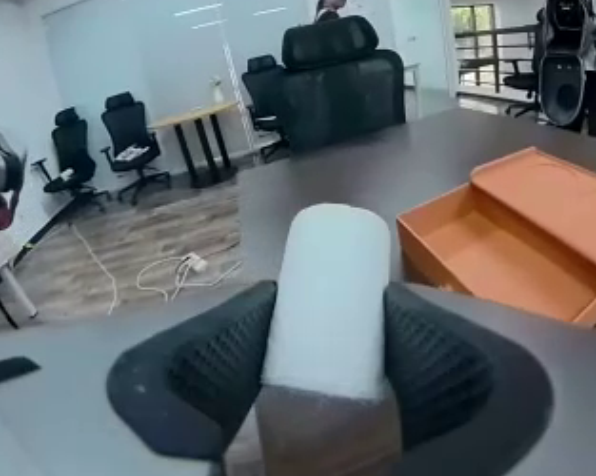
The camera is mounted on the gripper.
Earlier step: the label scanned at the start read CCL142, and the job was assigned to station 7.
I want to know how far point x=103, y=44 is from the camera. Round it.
262 cm.

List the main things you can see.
White rounded object, orange box, tables, office chairs, white cable

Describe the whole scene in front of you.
Your black gripper fingers are on either side of a white rounded object, and an open orange box sits on the dark table to the right. Behind the table are several black office chairs and a small wooden-topped table with a vase on it. A white cable lies on the wood-look floor to the left.

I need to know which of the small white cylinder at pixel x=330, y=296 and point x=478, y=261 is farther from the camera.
Point x=478, y=261.

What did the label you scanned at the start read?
The label read CCL142.

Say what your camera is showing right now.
A white rounded object is between your two dark gripper fingers, with an open orange box on the dark table beyond it in an office.

